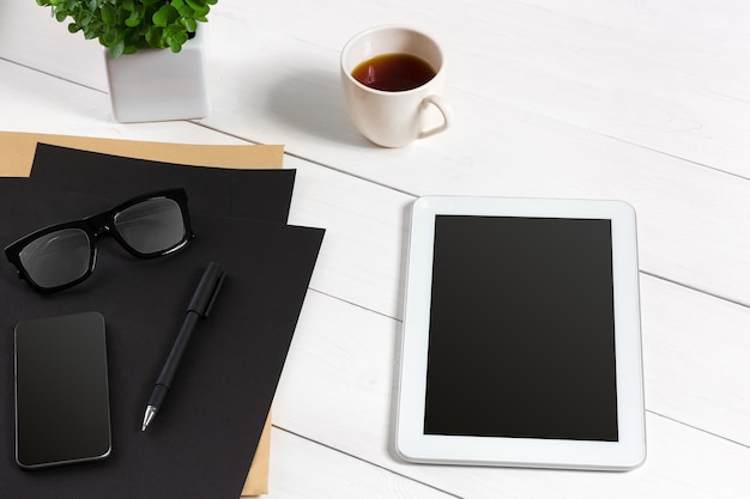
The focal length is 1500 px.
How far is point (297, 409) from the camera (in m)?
1.143
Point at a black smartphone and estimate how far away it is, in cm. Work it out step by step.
Position in the image: (61, 390)
Edge pixels: (59, 463), (64, 316)
Size in the image = sqrt((64 - 59)^2 + (463 - 316)^2) = 147 px
Physical size: about 11.0 cm
Distance = focal length * physical size / size in the image = 1500 * 11.0 / 147 = 112.2 cm
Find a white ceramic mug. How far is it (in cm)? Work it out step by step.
Position in the image: (395, 104)
Edge pixels: (374, 28), (413, 140)
Size in the image = sqrt((413 - 374)^2 + (140 - 28)^2) = 119 px
Physical size: about 9.9 cm
Distance = focal length * physical size / size in the image = 1500 * 9.9 / 119 = 124.8 cm
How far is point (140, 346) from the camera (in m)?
1.154
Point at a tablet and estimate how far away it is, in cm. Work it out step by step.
Position in the image: (521, 335)
Edge pixels: (514, 199), (531, 467)
Size in the image = sqrt((531 - 514)^2 + (467 - 199)^2) = 269 px
Physical size: about 20.8 cm
Distance = focal length * physical size / size in the image = 1500 * 20.8 / 269 = 116.0 cm
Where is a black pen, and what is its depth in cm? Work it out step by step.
Position in the image: (185, 335)
Edge pixels: (140, 430), (218, 265)
Size in the image = sqrt((218 - 140)^2 + (430 - 265)^2) = 183 px
Physical size: about 14.1 cm
Distance = focal length * physical size / size in the image = 1500 * 14.1 / 183 = 115.6 cm
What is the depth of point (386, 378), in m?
1.154
